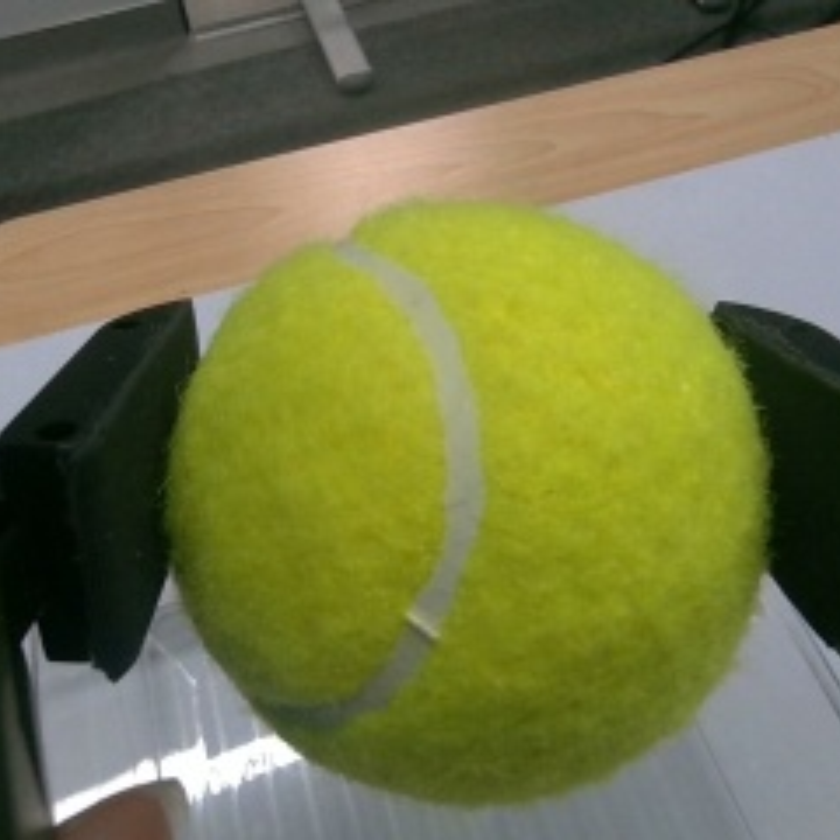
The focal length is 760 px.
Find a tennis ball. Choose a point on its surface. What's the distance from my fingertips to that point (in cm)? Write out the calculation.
Where the fingertips would meet: at (436, 387), depth ≈ 10.8 cm
Tennis ball: at (467, 491), depth ≈ 7.2 cm
Ahead = object depth - fingertip depth = 7.2 - 10.8 = -3.6 cm
Right of the fingertips ≈ 0.1 cm
Down from the fingertips ≈ 1.1 cm
Straight-line distance = √(ahead² + right² + down²) = √((-3.6)² + 0.1² + 1.1²) = 3.8 cm
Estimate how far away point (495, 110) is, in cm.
40.6
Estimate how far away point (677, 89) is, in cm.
41.4
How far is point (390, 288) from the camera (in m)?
0.080
